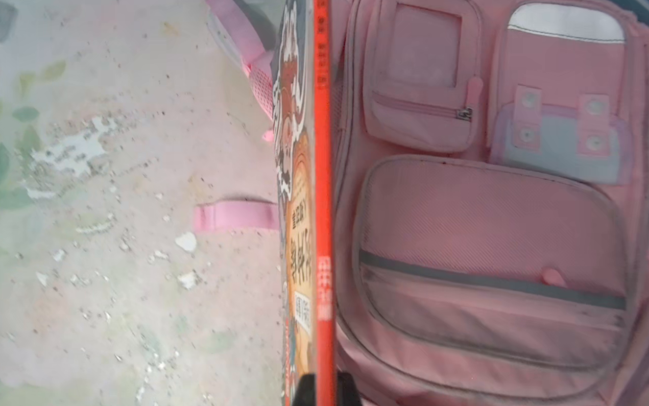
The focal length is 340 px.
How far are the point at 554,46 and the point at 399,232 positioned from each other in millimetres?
239

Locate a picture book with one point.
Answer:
(321, 86)

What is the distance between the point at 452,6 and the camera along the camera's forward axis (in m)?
0.333

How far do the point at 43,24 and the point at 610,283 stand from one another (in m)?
0.622

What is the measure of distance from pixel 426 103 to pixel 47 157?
0.393 metres

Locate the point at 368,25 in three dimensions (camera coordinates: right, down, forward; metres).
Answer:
(0.042, -0.158, 0.325)

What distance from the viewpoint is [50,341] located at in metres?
0.330

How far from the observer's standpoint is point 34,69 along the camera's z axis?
38.0cm

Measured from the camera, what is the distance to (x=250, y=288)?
1.118 feet

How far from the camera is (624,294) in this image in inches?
11.07

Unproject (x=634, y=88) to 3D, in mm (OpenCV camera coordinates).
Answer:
(296, -104, 329)

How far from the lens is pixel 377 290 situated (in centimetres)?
27.1

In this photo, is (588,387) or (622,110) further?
(622,110)

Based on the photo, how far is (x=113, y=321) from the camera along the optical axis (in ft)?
1.097

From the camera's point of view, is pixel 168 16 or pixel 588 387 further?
pixel 168 16

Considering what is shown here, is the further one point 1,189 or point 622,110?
point 1,189

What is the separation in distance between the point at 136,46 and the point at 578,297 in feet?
1.606

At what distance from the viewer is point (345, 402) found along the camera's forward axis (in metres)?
0.083
